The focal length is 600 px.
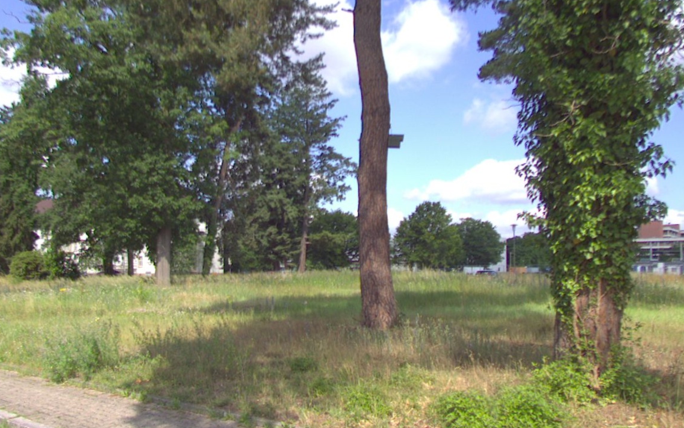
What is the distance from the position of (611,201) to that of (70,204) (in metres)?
62.1

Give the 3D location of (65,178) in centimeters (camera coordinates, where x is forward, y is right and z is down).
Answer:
(5390, -2580, -333)

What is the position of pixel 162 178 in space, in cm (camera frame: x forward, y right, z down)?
(3913, -1200, -234)

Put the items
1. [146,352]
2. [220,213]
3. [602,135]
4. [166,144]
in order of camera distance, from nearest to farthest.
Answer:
[602,135] → [146,352] → [166,144] → [220,213]

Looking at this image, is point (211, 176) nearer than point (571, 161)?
No

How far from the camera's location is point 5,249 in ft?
245

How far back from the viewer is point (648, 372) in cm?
563

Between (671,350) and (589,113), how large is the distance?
3.32 meters

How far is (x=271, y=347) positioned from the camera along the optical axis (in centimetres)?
901

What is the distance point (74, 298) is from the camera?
2352 centimetres

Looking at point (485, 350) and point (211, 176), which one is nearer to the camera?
point (485, 350)

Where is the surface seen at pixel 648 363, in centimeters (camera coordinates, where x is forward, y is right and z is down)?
(563, 270, 131)

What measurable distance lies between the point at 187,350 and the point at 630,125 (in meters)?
5.74

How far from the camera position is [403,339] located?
9165mm

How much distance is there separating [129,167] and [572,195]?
38.6m

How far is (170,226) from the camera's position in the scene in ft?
133

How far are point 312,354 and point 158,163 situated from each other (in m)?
34.0

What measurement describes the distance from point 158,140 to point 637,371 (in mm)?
37598

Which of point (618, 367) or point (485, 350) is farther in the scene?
point (485, 350)

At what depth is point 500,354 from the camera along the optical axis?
315 inches

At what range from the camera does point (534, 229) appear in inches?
247

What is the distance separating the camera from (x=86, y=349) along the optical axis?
7378mm

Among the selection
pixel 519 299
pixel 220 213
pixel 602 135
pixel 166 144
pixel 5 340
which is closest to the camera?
pixel 602 135
